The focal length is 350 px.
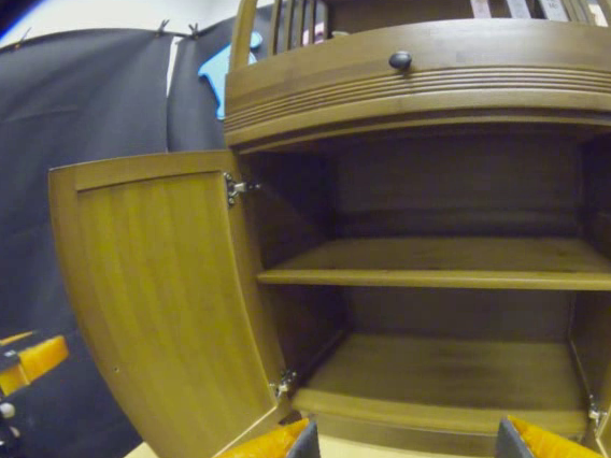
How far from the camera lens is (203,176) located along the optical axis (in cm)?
47.0

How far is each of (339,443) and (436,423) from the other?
0.19 metres

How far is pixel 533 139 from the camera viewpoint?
1.815 feet

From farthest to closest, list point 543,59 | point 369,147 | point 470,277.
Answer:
point 369,147 > point 470,277 > point 543,59

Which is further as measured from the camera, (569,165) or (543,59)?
(569,165)

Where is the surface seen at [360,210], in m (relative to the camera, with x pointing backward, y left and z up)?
(-0.757, -0.121, 0.048)

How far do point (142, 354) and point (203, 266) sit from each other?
0.524ft

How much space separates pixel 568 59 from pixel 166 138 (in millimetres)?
1140

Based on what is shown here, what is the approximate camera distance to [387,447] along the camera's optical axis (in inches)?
18.16

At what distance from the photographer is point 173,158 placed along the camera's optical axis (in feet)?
1.40

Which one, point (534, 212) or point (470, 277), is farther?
point (534, 212)

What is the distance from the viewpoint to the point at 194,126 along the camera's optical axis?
1103 millimetres

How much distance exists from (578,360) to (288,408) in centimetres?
57.9

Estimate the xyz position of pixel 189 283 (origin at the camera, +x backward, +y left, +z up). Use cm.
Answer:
(-44.8, 16.1, -7.5)

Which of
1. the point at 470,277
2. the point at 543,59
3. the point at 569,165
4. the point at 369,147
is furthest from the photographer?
the point at 369,147

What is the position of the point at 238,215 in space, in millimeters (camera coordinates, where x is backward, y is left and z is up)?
(-520, 103, 26)

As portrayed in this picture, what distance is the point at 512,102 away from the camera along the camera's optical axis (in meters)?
0.30

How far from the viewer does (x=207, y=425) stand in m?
0.43

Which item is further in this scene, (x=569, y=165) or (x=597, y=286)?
(x=569, y=165)

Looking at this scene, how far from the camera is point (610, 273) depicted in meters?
0.29

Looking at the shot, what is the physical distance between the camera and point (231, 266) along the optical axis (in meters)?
0.51

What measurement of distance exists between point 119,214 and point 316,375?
1.719 feet

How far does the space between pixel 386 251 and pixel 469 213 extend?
217 mm
